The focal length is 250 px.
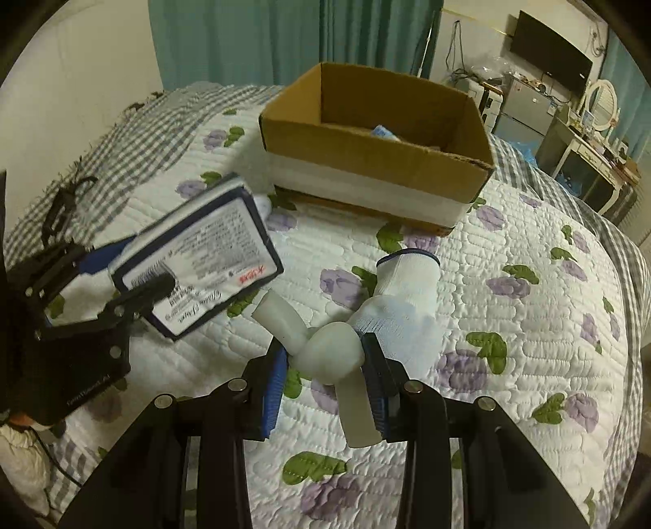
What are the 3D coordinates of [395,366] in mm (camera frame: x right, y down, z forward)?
(29, 39, 96)

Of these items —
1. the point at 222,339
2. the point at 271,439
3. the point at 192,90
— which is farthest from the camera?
the point at 192,90

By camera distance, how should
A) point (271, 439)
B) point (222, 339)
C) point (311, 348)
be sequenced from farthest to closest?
1. point (222, 339)
2. point (271, 439)
3. point (311, 348)

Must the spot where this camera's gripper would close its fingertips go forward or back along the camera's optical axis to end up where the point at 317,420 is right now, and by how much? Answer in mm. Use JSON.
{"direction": "forward", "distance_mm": 42}

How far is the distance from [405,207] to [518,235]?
17.6cm

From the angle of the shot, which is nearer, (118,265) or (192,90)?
(118,265)

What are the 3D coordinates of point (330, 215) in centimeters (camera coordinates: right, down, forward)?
(0.7, -6.5, 28.2)

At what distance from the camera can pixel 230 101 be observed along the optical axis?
16.24 inches

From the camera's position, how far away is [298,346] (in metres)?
0.105

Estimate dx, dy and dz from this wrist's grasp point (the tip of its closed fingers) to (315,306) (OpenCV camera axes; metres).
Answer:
(-0.009, -0.008, 0.081)

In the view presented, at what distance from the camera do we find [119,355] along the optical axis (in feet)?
0.297

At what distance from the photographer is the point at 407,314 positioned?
0.161 metres

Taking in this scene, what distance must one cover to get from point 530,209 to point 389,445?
37.0 centimetres

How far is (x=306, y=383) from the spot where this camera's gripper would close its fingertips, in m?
0.074

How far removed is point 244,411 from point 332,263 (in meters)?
0.187

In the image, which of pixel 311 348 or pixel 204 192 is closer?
pixel 311 348

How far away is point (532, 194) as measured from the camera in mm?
297

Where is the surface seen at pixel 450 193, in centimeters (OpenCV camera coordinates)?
(11.6, -7.3, 20.3)

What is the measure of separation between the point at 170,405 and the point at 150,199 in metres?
0.323

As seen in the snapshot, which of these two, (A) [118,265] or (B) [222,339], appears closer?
(A) [118,265]

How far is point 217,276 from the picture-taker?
16.8cm

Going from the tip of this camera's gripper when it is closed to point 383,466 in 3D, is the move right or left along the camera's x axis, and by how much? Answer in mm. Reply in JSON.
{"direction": "right", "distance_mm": 42}

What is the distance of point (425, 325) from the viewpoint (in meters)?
0.165

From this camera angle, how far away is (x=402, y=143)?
17.3cm

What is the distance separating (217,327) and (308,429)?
0.375 ft

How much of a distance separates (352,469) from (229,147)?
41.9 centimetres

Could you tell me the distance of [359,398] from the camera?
0.118 metres
